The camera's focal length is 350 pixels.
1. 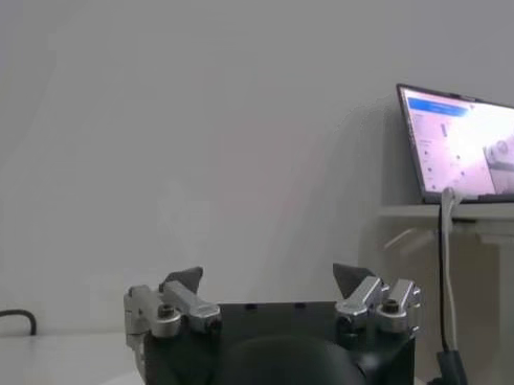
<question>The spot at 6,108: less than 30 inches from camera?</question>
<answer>Yep.</answer>
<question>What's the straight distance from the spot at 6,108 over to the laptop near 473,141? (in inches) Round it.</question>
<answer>35 inches.</answer>
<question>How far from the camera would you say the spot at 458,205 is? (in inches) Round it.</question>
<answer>19 inches.</answer>
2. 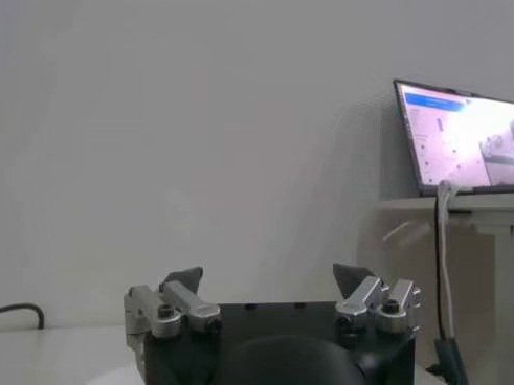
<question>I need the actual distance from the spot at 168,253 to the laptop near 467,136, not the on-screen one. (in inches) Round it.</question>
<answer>27 inches.</answer>
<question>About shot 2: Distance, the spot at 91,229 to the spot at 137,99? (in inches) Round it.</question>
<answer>9 inches.</answer>
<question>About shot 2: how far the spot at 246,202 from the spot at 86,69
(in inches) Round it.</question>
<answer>14 inches.</answer>
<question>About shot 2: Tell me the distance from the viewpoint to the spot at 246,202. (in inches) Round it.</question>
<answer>26 inches.</answer>
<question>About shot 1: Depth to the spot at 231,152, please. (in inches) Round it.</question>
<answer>25 inches.</answer>
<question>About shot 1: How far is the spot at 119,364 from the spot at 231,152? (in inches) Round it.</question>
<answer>15 inches.</answer>
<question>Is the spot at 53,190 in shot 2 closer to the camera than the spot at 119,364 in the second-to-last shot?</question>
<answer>Nope.</answer>
